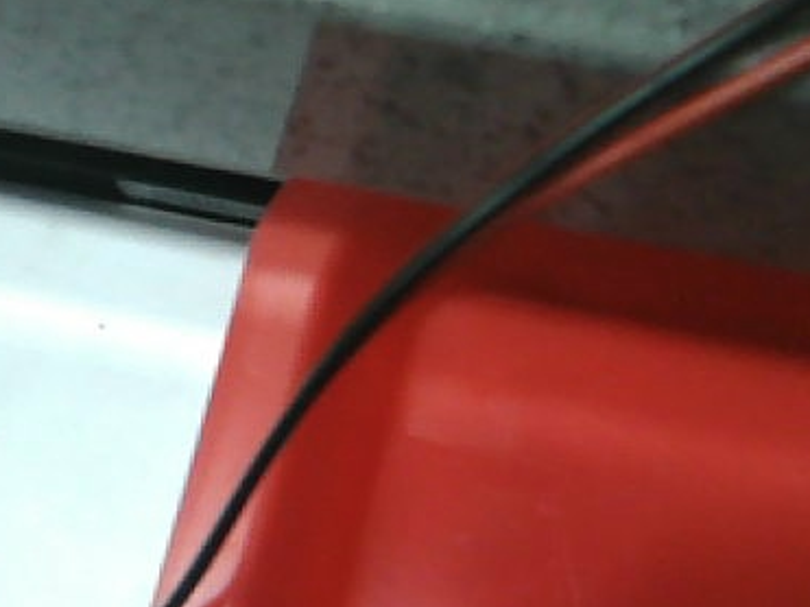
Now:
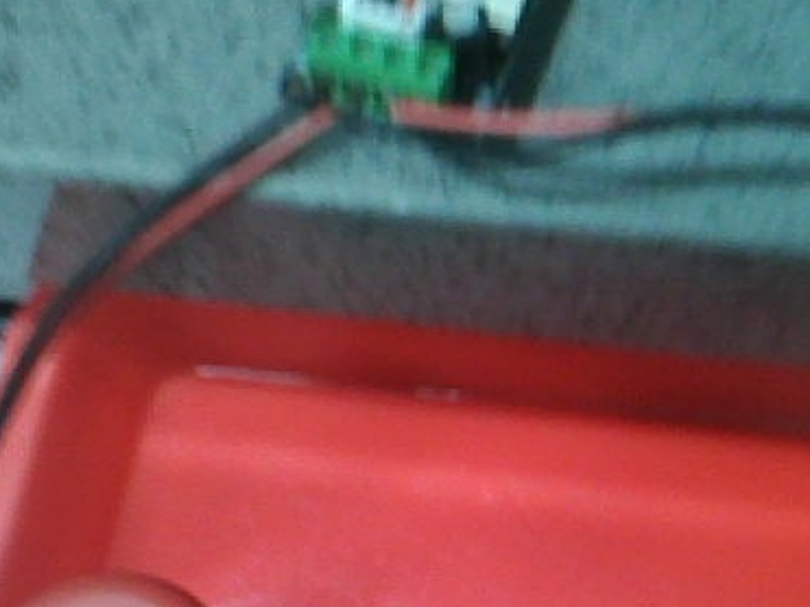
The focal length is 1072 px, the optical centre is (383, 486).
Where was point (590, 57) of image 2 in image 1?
out of view
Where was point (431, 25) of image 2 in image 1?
out of view
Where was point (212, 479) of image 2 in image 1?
[500, 438]
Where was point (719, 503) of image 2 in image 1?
out of view
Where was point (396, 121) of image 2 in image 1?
out of view
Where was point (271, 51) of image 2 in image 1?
out of view
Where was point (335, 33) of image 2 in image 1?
out of view
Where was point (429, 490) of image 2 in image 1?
[800, 479]
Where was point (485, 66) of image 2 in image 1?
out of view
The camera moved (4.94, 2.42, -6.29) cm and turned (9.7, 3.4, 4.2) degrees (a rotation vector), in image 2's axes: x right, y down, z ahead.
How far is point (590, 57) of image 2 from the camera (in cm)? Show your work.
In image 1: out of view, so can't triangulate
Depth ≈ 16.7 cm
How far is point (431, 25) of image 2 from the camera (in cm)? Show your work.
In image 1: out of view, so can't triangulate
Depth ≈ 15.8 cm
